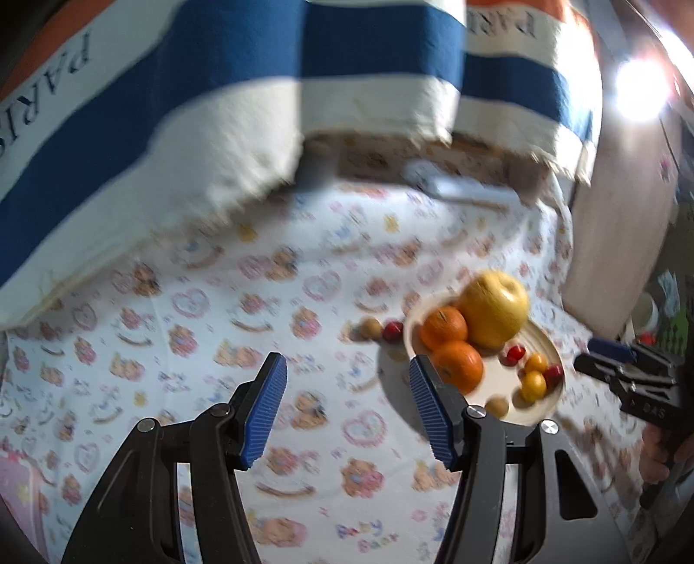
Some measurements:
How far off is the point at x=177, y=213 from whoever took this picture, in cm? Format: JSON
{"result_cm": 9.1}
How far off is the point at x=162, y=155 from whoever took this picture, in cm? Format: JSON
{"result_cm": 8.2}
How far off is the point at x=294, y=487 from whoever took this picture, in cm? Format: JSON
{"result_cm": 14.9}
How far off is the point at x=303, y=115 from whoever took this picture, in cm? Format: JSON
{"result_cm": 14.7}
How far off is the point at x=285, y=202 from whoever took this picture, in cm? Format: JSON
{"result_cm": 20.8}
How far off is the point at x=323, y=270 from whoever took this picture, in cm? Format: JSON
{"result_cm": 25.5}
